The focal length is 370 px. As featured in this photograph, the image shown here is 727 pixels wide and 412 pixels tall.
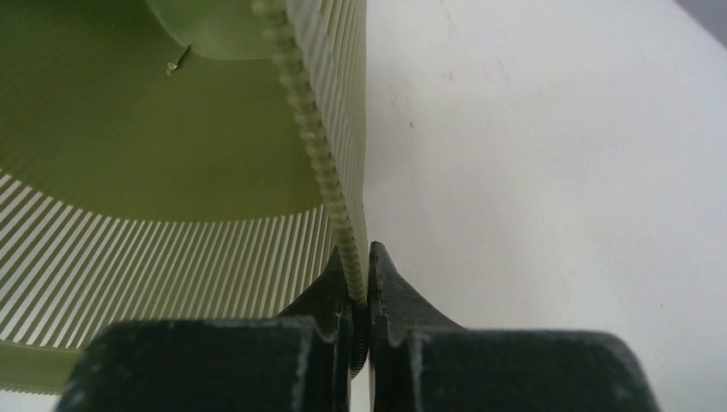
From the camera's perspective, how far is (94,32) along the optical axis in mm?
210

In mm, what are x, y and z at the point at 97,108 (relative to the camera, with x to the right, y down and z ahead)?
(-155, -56, 210)

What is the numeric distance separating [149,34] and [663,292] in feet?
1.200

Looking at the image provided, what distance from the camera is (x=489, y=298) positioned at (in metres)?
0.235

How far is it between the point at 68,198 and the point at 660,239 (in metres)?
0.363

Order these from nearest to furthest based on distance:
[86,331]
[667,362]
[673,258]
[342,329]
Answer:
1. [342,329]
2. [86,331]
3. [667,362]
4. [673,258]

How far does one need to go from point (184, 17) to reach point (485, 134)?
9.23 inches

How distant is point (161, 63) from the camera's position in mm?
239

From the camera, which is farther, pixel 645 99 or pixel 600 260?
pixel 645 99

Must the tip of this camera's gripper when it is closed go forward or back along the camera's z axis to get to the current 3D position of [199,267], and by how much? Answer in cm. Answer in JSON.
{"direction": "forward", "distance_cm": 4.3}

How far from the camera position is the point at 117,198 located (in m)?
0.205

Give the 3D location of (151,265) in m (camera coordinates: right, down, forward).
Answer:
(-0.112, 0.031, 0.191)

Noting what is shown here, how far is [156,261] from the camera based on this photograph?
193mm

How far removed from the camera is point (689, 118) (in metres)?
0.296

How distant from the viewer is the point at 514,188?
0.898 feet

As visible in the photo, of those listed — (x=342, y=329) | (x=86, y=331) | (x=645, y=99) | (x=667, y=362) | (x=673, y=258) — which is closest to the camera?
(x=342, y=329)

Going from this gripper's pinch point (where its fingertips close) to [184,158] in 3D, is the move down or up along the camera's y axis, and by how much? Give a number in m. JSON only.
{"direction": "up", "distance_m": 0.046}

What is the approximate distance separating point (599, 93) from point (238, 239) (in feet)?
1.032

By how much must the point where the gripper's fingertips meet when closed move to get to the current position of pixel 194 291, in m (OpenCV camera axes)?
(-0.085, 0.026, 0.035)

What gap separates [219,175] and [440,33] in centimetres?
26.7

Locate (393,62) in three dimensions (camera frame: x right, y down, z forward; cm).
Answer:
(2.6, -13.7, 35.2)

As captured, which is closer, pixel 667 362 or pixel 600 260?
pixel 667 362

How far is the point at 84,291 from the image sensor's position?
17.7cm

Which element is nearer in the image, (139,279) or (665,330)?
(139,279)

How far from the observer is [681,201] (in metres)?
0.259

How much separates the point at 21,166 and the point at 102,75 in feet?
0.216

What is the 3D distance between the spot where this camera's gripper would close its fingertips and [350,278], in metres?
0.051
